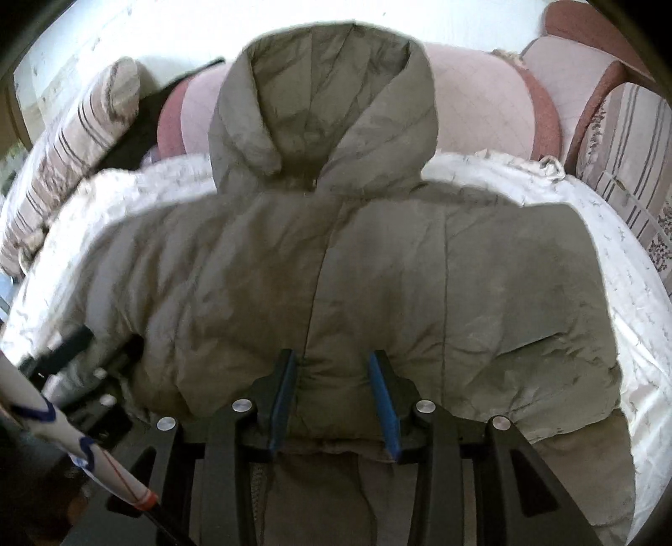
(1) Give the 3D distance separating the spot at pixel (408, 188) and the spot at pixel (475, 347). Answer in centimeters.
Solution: I'd say 18.9 cm.
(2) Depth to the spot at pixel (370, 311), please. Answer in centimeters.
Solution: 13.0 cm, roughly.
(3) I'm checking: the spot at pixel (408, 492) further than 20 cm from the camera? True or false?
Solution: False.
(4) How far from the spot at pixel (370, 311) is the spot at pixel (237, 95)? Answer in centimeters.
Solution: That's roughly 27.2 cm.
